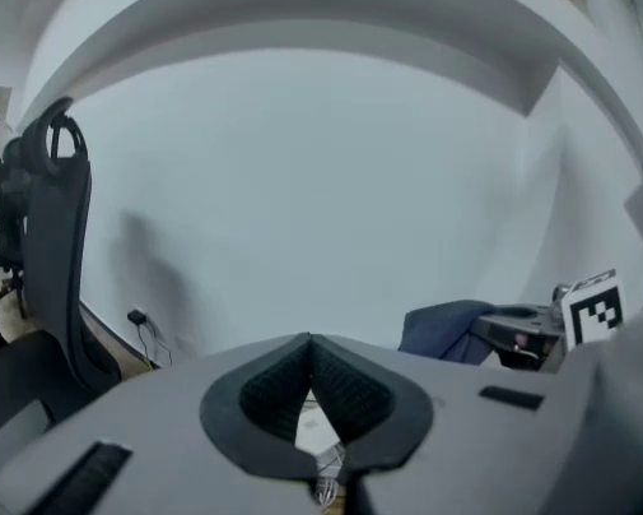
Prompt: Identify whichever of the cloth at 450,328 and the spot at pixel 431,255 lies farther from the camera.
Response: the spot at pixel 431,255

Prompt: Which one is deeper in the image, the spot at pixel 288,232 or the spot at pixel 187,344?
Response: the spot at pixel 187,344

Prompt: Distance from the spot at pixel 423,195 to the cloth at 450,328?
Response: 0.274 metres

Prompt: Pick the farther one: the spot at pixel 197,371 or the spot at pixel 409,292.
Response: the spot at pixel 409,292

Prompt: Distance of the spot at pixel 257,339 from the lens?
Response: 0.560 metres

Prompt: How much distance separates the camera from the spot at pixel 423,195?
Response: 0.369 metres

